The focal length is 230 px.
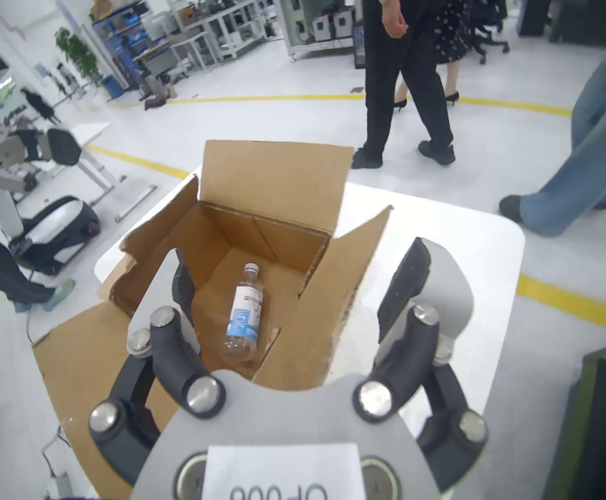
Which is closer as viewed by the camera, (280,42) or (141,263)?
(141,263)

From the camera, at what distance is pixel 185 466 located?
4.9 centimetres

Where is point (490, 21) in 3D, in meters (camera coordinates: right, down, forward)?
(1.856, -2.099, 1.874)

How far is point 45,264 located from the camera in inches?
63.81

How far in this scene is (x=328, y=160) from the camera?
0.317m

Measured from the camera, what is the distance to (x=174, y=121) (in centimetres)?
307.3

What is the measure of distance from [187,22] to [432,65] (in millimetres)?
5271

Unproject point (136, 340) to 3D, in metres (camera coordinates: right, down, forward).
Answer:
(-0.057, 0.036, 0.079)

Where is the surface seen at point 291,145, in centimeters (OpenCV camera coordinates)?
(-0.9, -14.8, 35.0)

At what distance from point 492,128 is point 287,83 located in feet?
7.715

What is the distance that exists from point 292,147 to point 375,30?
1064 mm

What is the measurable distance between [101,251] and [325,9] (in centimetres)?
379.7

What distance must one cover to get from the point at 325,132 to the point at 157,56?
446.0 centimetres

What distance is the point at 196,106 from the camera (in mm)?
3229

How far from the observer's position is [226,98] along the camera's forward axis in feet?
10.137

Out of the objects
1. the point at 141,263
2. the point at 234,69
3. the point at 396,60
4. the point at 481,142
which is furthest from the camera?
the point at 234,69

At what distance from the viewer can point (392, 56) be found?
101.7 cm

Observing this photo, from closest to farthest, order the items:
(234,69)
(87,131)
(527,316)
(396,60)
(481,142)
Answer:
(527,316)
(396,60)
(481,142)
(87,131)
(234,69)

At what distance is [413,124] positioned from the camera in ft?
5.594

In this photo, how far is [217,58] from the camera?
4214 mm

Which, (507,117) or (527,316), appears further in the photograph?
(507,117)

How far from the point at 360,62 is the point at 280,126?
1.290 m

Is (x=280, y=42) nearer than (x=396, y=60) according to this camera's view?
No
